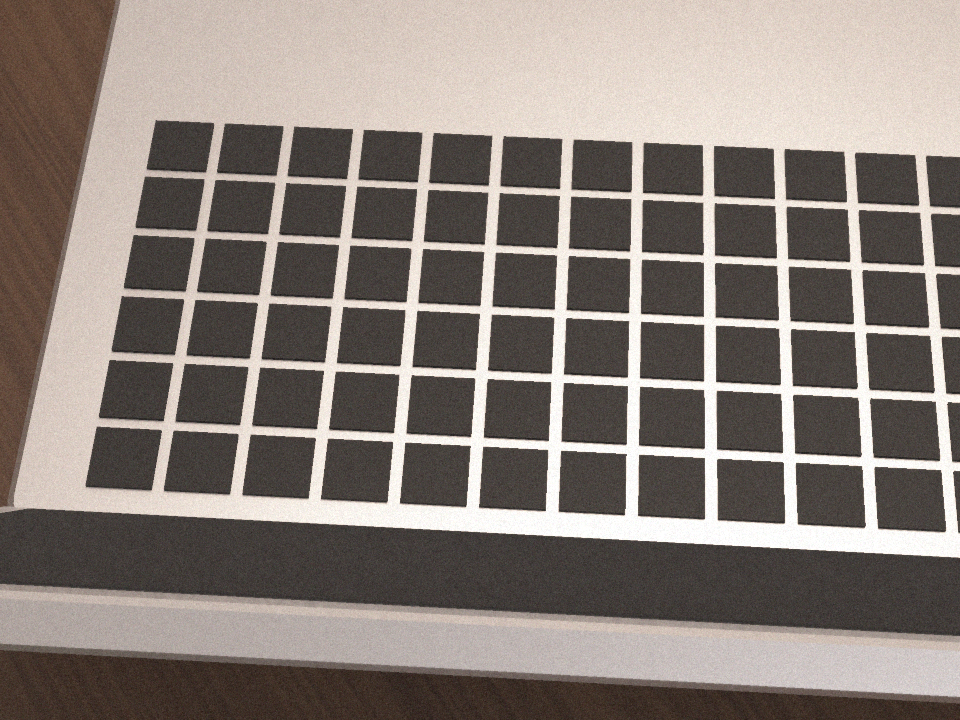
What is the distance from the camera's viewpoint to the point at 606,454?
42.7 centimetres

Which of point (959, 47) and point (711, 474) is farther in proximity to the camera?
point (959, 47)

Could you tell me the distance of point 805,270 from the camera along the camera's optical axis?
1.489 ft

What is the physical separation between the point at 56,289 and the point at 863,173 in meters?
0.215

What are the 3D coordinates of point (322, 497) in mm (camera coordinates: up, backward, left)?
(-33, -421, 38)

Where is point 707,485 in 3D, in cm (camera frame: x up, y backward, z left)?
(-3.0, -42.4, -5.5)

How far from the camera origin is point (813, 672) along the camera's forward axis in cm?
23.2

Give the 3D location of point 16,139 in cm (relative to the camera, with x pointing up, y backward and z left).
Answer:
(6.2, -49.2, 13.0)

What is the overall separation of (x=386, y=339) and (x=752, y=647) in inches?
8.81

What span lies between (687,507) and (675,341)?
0.046 metres

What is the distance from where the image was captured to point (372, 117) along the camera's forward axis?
481 millimetres

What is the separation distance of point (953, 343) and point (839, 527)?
61 mm

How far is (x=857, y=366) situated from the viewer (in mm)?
440

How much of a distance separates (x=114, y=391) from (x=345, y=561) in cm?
14.9

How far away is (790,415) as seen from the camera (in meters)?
0.433

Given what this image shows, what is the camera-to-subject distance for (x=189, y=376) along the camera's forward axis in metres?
0.438

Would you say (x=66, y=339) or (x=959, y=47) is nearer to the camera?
(x=66, y=339)

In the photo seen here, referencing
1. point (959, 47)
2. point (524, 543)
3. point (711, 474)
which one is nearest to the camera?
point (524, 543)

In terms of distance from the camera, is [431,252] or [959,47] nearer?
[431,252]

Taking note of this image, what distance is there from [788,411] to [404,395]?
0.095 meters

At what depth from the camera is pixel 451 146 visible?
47.4cm

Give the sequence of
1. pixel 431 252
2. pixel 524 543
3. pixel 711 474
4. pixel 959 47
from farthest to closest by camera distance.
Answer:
1. pixel 959 47
2. pixel 431 252
3. pixel 711 474
4. pixel 524 543

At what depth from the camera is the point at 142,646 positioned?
0.770 ft
